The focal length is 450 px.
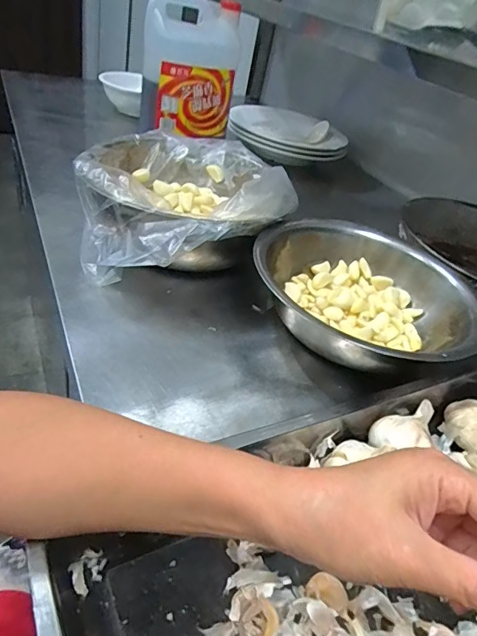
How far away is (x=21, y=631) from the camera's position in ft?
1.727

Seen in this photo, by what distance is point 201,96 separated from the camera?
0.892m

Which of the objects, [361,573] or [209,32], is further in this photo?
[209,32]

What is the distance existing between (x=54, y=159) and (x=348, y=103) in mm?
806

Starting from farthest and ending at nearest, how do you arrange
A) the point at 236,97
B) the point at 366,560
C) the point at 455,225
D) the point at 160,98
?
1. the point at 236,97
2. the point at 160,98
3. the point at 455,225
4. the point at 366,560

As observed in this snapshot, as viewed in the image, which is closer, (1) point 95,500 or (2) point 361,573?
(2) point 361,573

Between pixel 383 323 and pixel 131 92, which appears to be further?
pixel 131 92

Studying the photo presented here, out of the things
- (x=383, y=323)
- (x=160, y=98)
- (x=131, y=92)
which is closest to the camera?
(x=383, y=323)

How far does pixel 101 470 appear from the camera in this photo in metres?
0.248

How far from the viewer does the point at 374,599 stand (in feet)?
1.070

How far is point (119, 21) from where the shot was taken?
2119mm

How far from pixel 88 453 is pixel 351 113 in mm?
1264

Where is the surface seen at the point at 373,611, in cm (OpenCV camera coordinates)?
(9.5, 20.7, 32.5)

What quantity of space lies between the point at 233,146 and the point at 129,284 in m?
0.312

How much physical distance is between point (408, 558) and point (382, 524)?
17 mm

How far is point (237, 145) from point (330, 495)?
24.84 inches

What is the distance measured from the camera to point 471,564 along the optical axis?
0.673 ft

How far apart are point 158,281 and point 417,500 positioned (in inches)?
17.42

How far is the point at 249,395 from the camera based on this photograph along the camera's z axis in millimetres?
471

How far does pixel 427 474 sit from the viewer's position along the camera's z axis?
220 millimetres

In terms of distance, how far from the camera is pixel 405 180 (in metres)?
1.337

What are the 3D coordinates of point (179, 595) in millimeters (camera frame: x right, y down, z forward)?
(-40, 187, 307)

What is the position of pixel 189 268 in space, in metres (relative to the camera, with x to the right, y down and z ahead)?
(-0.066, -0.067, 0.610)
